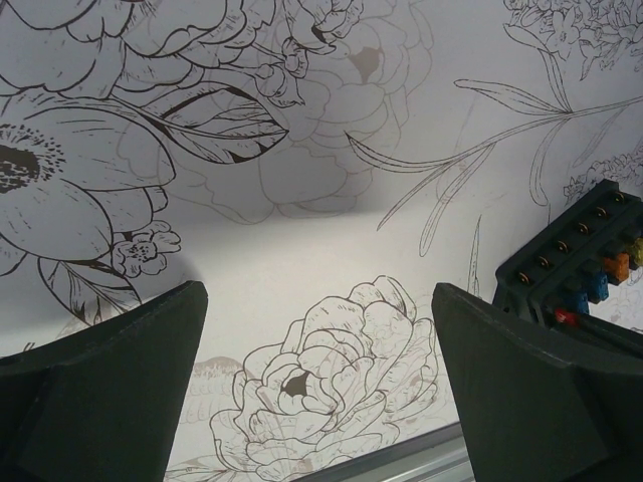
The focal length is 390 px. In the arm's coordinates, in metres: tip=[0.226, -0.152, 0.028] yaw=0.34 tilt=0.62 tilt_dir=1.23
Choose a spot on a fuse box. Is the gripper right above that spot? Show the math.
Fuse box: pixel (578, 276)
Going straight down, the gripper lands at: (283, 262)
Error right in the picture ~ 0.163 m
Error up in the picture ~ -0.029 m
Picture right, in the arm's axes = (cos(yaw), sin(yaw)) = (cos(0.34), sin(0.34)) = (0.943, 0.333)
Picture up, in the arm's axes = (-sin(yaw), cos(yaw)) = (-0.333, 0.943)
Move = error right * picture right + error up * picture up = 0.163 * (0.943, 0.333) + (-0.029) * (-0.333, 0.943) = (0.163, 0.027) m
New position = tip + move = (0.226, -0.152) + (0.163, 0.027) = (0.389, -0.125) m
Distance to move = sqrt(0.163**2 + 0.027**2) = 0.165 m
Lined up (within 0.02 m)? 0.165 >= 0.02, so no
